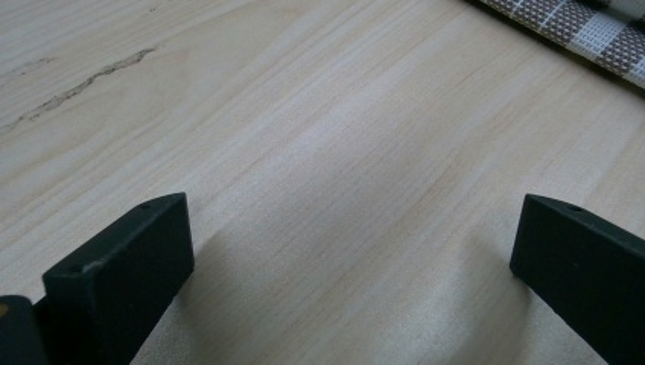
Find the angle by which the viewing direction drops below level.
64°
